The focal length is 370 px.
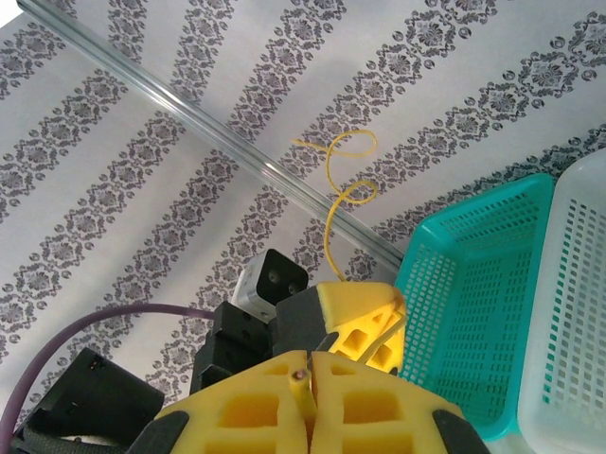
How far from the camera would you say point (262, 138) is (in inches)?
30.65

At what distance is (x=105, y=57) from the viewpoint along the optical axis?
731 mm

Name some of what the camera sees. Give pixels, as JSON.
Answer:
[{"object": "yellow cable", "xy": [330, 184]}]

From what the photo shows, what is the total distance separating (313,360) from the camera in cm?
8.4

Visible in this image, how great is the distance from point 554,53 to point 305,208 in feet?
1.80

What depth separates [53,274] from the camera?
625 mm

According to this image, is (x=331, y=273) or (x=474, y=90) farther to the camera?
(x=331, y=273)

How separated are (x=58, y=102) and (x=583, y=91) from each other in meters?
0.83

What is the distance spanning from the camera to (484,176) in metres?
0.61

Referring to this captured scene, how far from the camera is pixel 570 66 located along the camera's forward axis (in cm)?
42.0

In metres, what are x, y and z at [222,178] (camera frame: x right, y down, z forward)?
(-0.173, -0.113, 0.797)

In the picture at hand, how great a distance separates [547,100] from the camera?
18.23 inches

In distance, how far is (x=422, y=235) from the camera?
68.4 cm

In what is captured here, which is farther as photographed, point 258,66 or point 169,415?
point 258,66

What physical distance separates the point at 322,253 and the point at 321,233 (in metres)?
0.05

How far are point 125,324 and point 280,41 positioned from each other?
1.779 ft

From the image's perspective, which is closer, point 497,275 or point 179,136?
point 497,275

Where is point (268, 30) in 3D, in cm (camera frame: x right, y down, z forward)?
(-5.2, -30.2, 55.7)
